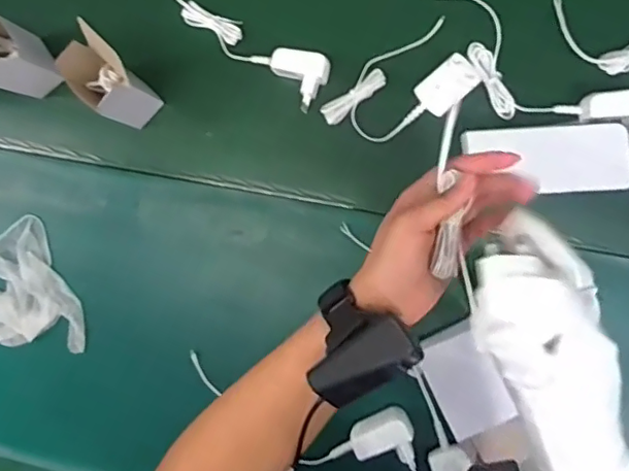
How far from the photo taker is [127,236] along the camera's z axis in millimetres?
697

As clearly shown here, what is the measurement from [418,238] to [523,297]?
3.06 inches

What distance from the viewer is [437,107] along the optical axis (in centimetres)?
59.2

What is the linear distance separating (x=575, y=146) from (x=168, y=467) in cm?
45.5

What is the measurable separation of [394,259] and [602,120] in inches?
12.17

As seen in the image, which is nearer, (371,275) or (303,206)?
(371,275)

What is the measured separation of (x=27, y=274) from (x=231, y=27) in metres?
0.371

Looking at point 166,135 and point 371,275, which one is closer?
point 371,275

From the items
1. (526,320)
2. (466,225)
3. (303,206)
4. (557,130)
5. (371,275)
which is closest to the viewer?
(526,320)

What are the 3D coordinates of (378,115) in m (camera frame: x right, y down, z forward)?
(0.068, -0.130, 0.617)

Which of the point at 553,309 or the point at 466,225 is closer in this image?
the point at 553,309

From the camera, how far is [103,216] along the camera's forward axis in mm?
683

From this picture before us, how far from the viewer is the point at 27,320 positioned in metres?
0.674

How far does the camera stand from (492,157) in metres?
0.407

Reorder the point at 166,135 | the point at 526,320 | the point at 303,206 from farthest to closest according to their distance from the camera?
the point at 166,135 > the point at 303,206 > the point at 526,320

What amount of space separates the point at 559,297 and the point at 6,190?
61.0 cm

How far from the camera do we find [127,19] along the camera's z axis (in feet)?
3.334

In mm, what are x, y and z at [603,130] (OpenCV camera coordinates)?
(276, -103, 562)

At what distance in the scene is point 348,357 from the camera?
371 mm

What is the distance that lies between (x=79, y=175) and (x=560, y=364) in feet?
1.799

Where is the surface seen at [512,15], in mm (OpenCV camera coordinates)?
(217, -242, 622)

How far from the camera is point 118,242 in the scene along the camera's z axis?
2.297ft

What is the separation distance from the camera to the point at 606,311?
63.1 cm
